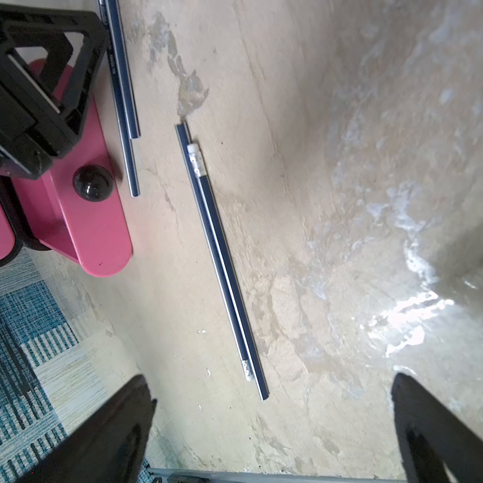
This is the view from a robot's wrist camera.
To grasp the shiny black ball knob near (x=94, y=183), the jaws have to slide left.
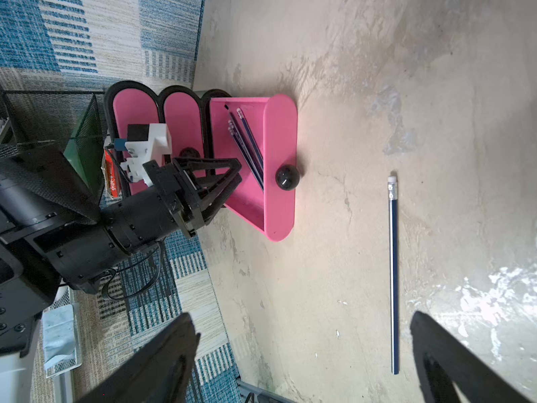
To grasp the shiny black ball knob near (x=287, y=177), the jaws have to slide left.
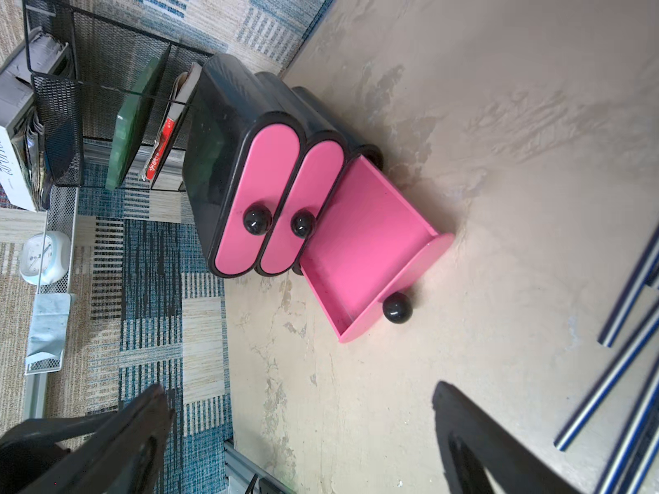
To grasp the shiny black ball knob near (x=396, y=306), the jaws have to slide right.
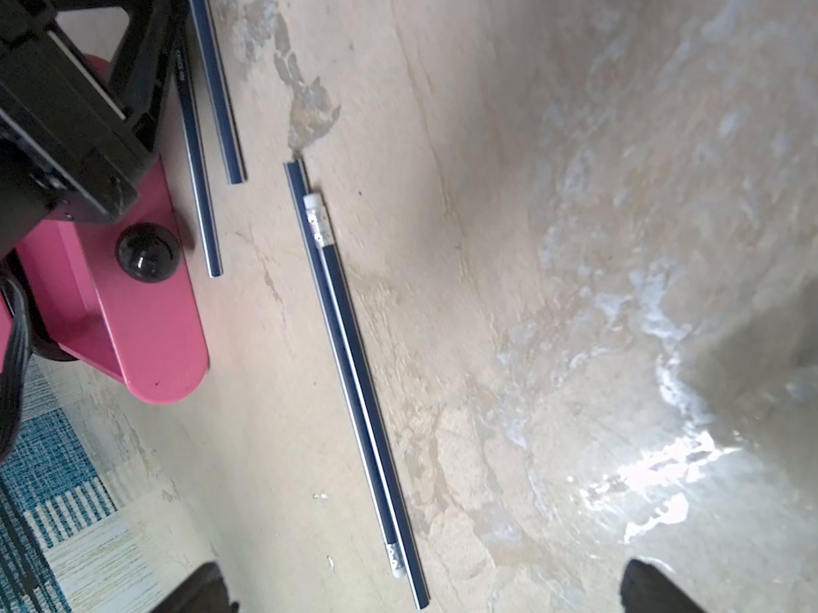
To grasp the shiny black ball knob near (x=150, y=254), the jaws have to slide left.
